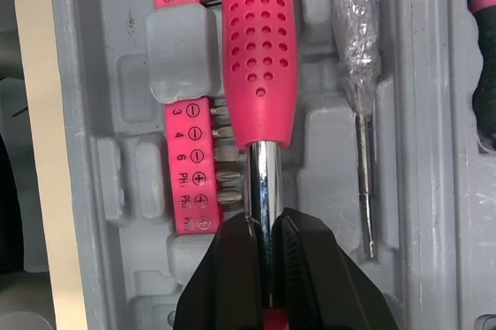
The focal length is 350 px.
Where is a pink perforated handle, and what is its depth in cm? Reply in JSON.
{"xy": [258, 11], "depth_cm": 9.8}
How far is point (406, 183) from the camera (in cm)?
10.9
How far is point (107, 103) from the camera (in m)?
0.127
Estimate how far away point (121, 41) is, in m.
0.128
